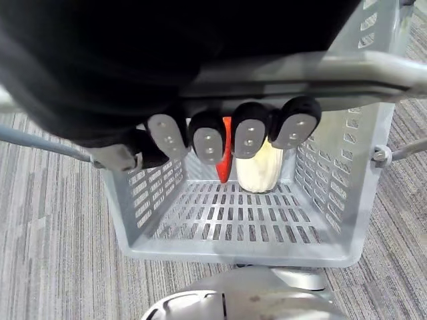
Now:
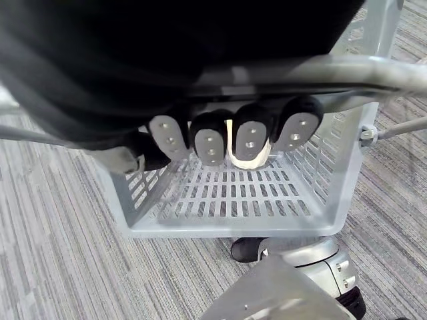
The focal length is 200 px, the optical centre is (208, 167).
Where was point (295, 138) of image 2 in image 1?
on the gripper
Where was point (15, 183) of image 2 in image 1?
hidden
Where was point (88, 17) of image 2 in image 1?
on the gripper
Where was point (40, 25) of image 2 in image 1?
on the gripper
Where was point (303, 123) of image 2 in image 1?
on the gripper
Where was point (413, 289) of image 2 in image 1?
out of view
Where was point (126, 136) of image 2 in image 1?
on the gripper
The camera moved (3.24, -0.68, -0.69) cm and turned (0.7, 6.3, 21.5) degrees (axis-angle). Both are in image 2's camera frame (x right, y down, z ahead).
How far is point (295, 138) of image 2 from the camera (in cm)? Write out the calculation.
In image 1: it moves with the camera, so can't triangulate
Estimated depth ≈ 8.4 cm
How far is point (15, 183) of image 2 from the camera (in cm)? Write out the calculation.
In image 1: hidden, so can't triangulate
Estimated depth ≈ 75.9 cm
